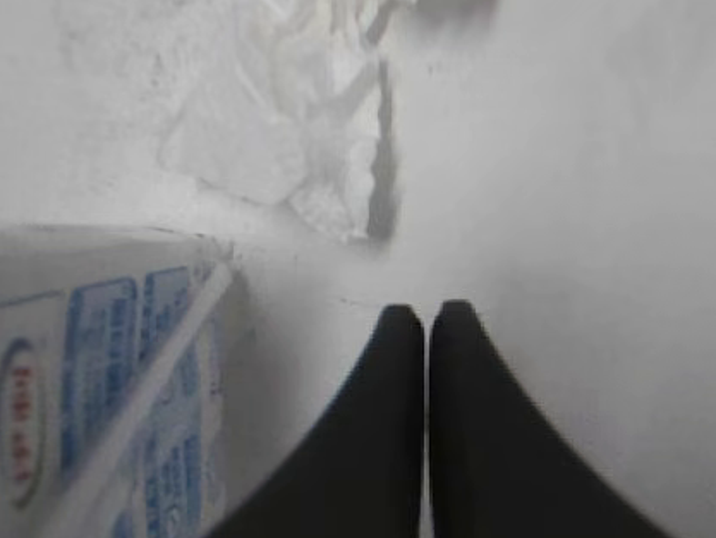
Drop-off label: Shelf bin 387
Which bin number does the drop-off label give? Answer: Bin 387
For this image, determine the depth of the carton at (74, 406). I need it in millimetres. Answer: 109 millimetres
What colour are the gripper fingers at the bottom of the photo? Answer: Black or dark grey
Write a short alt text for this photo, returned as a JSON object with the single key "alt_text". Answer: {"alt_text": "Wrist camera view of dark gripper fingers over a pale surface, with a crumpled whitish piece of material above and a blue and white printed package with a white stick-like strip at the left."}
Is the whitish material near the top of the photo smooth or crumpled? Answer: It is crumpled.
